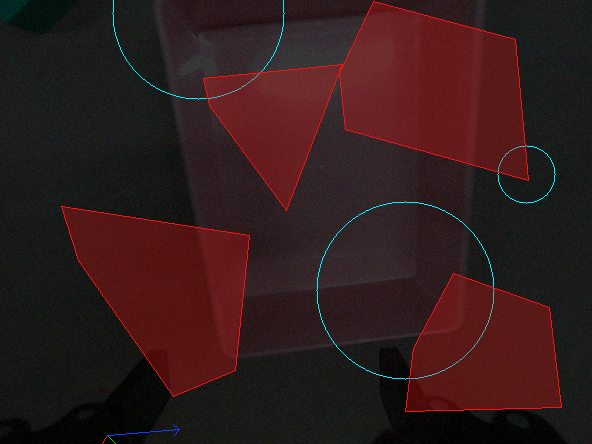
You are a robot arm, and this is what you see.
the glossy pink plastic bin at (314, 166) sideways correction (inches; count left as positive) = -1.3
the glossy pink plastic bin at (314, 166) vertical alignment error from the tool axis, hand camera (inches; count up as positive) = +3.7
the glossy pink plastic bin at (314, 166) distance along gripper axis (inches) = 9.6
